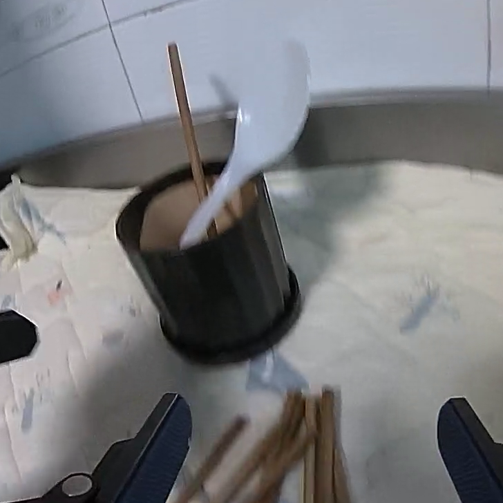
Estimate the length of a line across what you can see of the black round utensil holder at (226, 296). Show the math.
Physical size ≈ 14.9 cm
Edge pixels: (172, 172), (260, 353)
Size in the image = √((260 − 172)² + (353 − 172)²) = 201 px
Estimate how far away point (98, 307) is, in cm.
36.5
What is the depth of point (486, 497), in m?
0.078
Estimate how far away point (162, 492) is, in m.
0.087
